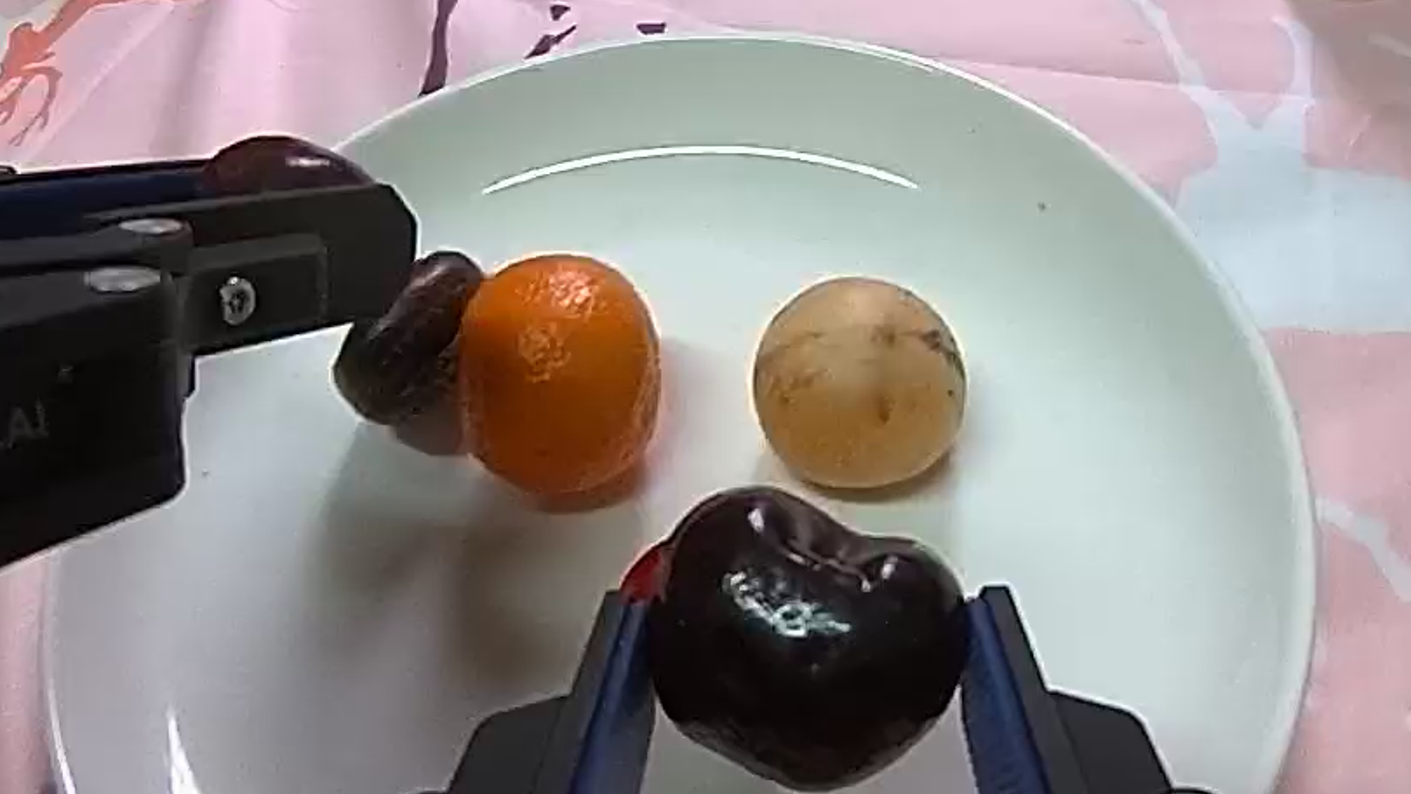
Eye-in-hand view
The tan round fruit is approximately 41 millimetres in width.
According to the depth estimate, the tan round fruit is 197 millimetres from the camera.
